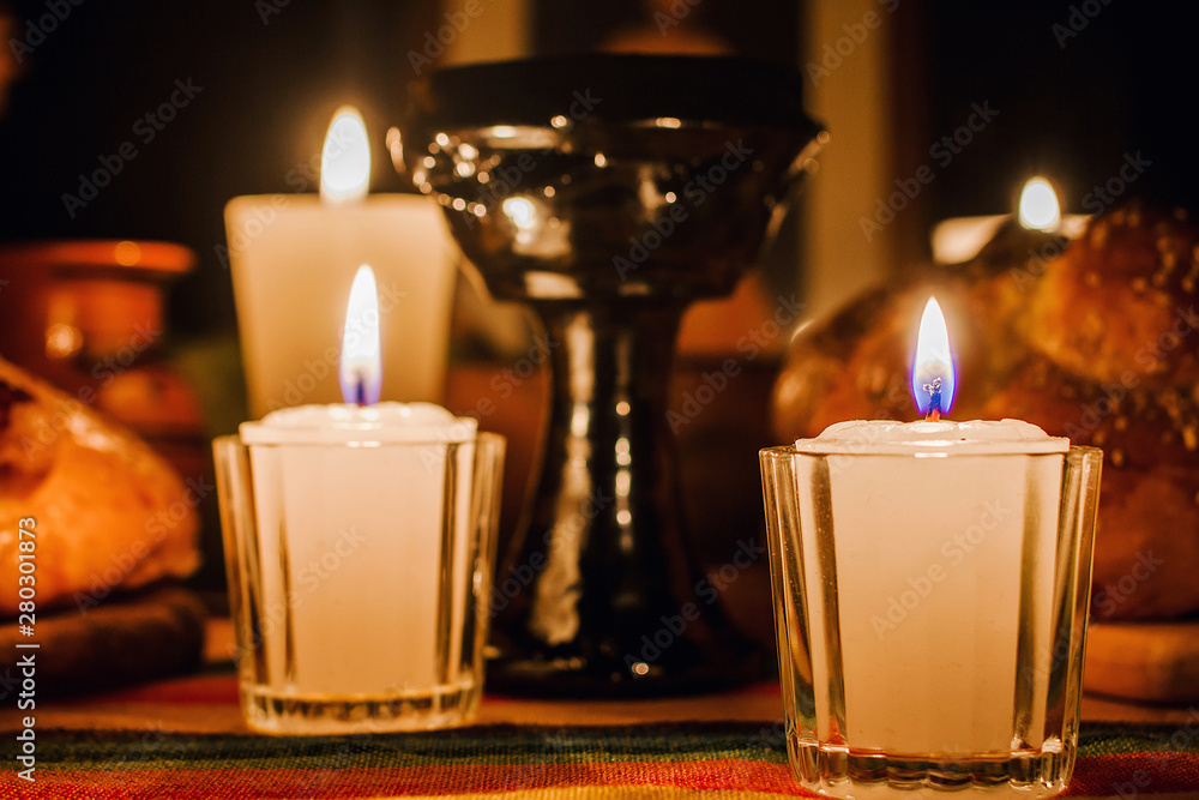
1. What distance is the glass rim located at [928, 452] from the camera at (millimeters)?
About 322 mm.
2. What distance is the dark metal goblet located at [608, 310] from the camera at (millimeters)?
About 428 mm.
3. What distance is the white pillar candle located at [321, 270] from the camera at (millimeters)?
About 479 mm.
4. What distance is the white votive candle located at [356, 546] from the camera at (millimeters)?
About 381 mm.
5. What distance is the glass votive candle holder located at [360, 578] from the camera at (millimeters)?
About 381 mm.
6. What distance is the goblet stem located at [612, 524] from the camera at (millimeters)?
About 426 mm.
